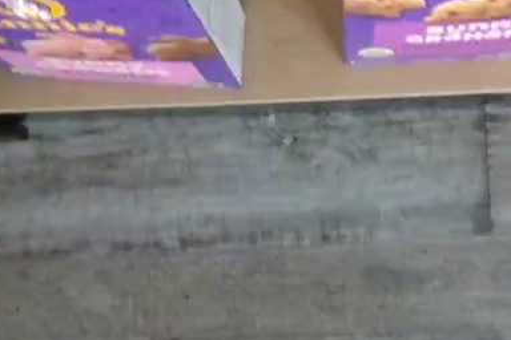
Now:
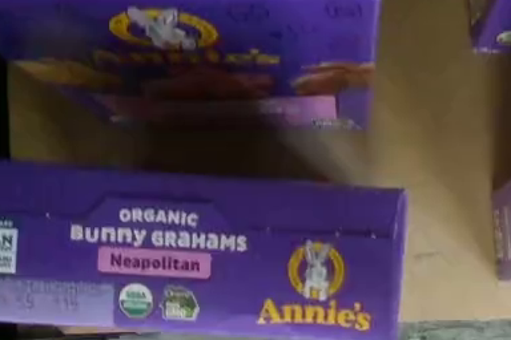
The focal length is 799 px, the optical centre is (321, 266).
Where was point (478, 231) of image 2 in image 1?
[327, 22]
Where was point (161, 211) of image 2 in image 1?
out of view
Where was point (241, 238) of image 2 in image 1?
out of view
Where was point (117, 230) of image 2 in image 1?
out of view
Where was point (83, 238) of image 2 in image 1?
out of view
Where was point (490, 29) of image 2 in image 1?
out of view
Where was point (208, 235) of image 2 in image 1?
out of view
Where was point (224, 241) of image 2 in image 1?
out of view
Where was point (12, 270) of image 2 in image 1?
out of view
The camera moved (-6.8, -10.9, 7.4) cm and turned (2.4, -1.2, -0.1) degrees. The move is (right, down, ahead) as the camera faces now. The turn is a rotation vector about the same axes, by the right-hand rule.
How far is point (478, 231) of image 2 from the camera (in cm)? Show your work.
Same point in image 1: (327, 22)
Lens distortion: small
With the camera's turn undone = (327, 22) rotated by (-2.4, 1.2, 0.1) degrees = (344, 58)
Disparity in y = 58 − 231 = -173 px
Pixels from centre = 58 − 266 = -208 px
Depth = (focal length × move down − pixels from centre × move ahead) / disparity = (799 × (-10.9) − (-208) × 7.4) / (-173) = (-8709.1 − (-1539.2)) / (-173) = -7169.9 / (-173) = 41.4 cm
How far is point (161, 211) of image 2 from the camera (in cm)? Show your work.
Same point in image 1: out of view, so can't triangulate
Depth by eye ≈ 22.3 cm
